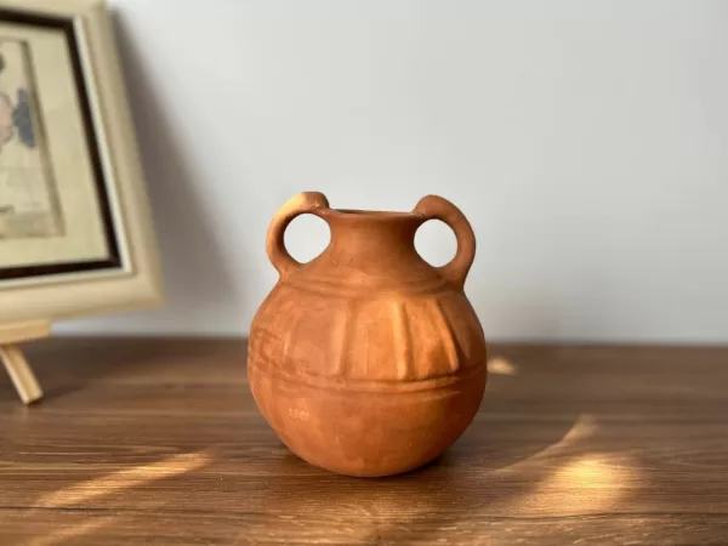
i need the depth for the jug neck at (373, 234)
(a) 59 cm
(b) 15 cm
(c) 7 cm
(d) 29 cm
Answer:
a
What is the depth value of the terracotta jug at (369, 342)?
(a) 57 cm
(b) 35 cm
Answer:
a
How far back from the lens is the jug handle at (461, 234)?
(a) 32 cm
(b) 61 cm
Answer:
b
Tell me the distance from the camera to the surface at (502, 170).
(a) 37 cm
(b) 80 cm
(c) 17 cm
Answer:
b
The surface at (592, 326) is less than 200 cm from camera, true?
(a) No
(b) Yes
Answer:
b
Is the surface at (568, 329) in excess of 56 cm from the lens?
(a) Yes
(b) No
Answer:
a
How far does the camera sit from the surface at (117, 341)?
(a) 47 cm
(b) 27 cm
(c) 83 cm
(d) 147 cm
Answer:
c
